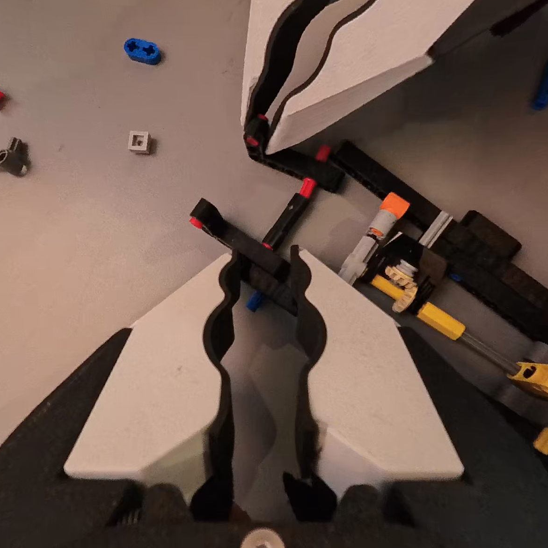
12 in: is the lego assembly located at (497, 304) farther than that from the camera?
Answer: no
2 in: is the yellow axle sleeve located at (441, 321) farther than that from the camera?
Answer: yes
3 in: is the tan gear located at (404, 283) farther than that from the camera?
Answer: yes
10 in: is the small grey plate located at (140, 142) farther than that from the camera?
Answer: no
